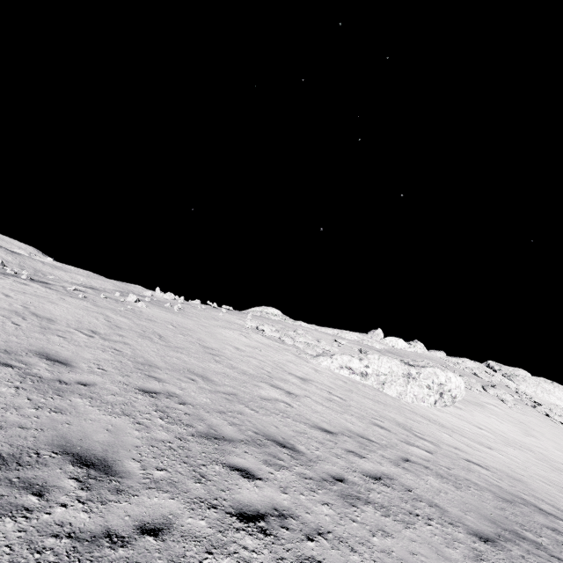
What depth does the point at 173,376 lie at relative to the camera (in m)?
8.59

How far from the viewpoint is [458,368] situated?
42.0m

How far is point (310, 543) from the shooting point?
381 cm

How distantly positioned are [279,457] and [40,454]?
4135 mm

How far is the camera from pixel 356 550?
13.1 feet

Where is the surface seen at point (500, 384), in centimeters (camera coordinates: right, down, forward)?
(3231, 1522, 4144)

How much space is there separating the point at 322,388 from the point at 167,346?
761cm

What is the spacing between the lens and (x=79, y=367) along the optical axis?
6.86 meters

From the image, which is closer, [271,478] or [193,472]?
[193,472]

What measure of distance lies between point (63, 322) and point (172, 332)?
4.81 meters

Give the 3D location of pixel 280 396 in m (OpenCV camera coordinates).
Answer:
(-0.05, 4.31, 10.56)

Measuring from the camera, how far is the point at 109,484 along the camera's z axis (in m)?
3.58

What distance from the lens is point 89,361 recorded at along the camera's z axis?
7445mm

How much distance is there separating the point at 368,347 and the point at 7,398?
30458 millimetres

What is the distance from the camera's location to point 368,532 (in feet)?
14.8

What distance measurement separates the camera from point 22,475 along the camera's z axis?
324cm

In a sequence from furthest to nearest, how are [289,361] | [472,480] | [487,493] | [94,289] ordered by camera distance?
[94,289], [289,361], [472,480], [487,493]

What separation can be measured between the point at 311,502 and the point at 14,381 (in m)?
5.79

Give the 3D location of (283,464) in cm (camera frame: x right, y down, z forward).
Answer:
(4, 374, 573)

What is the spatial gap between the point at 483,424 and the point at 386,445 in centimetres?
1540

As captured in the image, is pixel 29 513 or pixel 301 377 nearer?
pixel 29 513

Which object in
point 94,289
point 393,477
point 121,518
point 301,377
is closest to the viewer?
point 121,518

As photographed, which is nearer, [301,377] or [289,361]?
[301,377]
